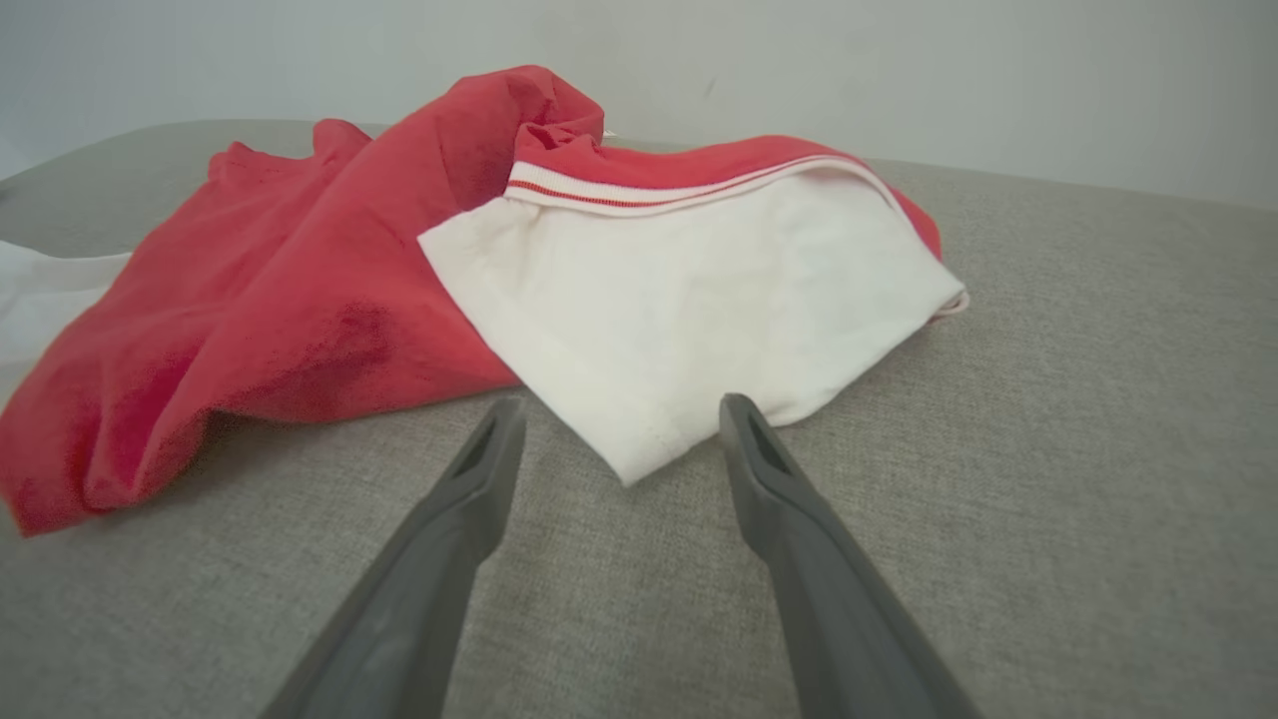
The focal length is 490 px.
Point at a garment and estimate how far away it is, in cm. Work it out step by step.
Pixel: (667, 281)
Opposite edges: (520, 377), (839, 154)
Size in pixels = sqrt((839 - 520)**2 + (377 - 154)**2) = 389 px
Actual size ~ 12.0 cm
Depth = focal length * actual size / size in pixels = 490 * 12.0 / 389 = 15.1 cm
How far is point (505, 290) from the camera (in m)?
0.162
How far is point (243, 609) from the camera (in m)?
0.113
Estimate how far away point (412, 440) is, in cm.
14.7
